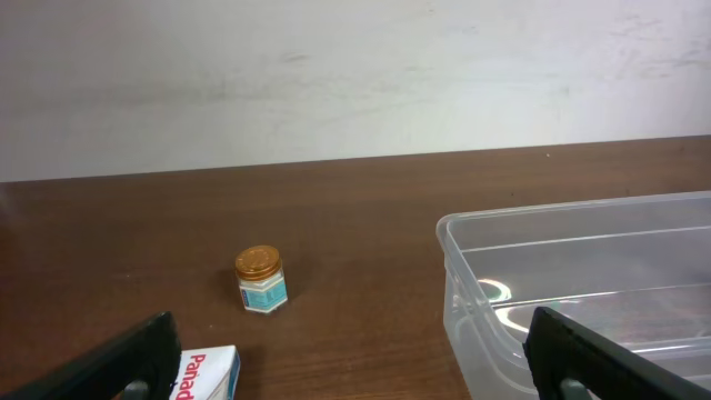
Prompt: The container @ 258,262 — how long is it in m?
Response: It's 0.059 m long.

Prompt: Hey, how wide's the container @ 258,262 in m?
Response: 0.038 m, roughly.

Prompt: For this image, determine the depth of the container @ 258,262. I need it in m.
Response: It's roughly 0.308 m from the lens.

